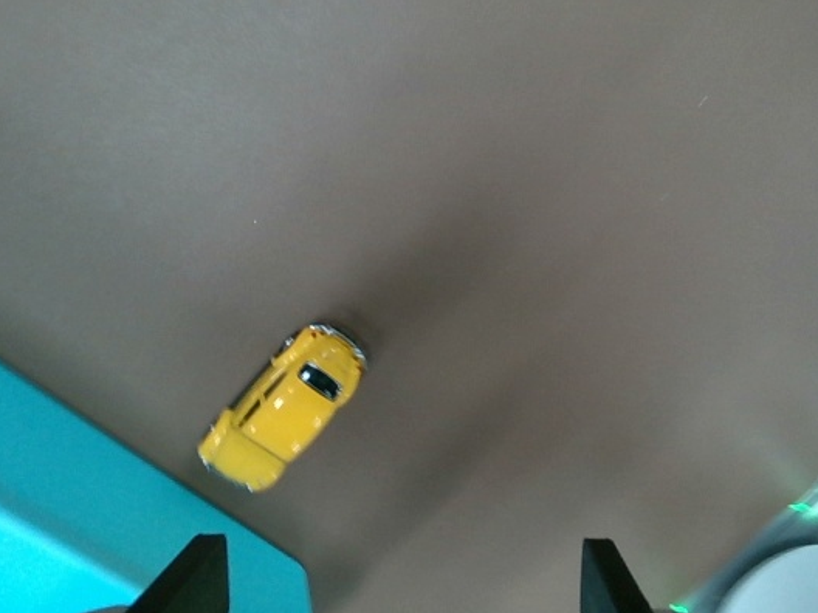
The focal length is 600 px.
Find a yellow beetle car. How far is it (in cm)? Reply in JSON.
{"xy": [313, 373], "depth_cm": 32.4}
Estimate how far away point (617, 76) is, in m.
0.339
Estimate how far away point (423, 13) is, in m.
0.306
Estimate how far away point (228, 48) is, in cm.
29.1
